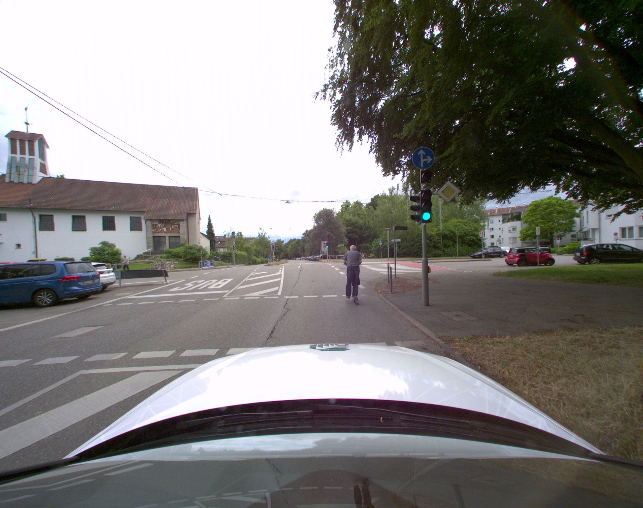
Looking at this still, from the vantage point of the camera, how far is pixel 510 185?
11746mm

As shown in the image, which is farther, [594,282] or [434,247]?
[434,247]

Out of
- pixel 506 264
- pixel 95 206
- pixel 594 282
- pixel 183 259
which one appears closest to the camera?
pixel 594 282

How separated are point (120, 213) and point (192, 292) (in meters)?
37.3

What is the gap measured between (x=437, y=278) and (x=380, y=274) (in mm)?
4220

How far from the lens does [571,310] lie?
5089 mm

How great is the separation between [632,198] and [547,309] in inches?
379

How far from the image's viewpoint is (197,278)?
1642 cm

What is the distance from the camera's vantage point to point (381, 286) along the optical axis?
10561 mm

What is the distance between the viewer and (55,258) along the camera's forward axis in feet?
110

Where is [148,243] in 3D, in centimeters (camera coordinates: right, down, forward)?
(-2641, -137, 3591)

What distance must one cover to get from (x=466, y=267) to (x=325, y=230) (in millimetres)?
29350

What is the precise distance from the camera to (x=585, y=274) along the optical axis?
9603mm

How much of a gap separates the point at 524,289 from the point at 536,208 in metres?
55.5

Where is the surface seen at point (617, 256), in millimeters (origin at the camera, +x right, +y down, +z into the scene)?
(20640, 307, 17038)

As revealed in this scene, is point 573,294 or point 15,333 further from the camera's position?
point 573,294

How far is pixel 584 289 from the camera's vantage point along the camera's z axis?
720 centimetres

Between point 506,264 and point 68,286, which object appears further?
point 506,264

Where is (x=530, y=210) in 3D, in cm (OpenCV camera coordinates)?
(4324, -880, 5078)

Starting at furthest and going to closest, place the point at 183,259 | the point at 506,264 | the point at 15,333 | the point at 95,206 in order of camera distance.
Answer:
the point at 95,206 → the point at 183,259 → the point at 506,264 → the point at 15,333

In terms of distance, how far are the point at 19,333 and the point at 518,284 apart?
14.4 metres

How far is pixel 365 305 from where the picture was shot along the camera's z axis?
277 inches

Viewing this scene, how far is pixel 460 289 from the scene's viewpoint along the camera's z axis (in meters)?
8.60
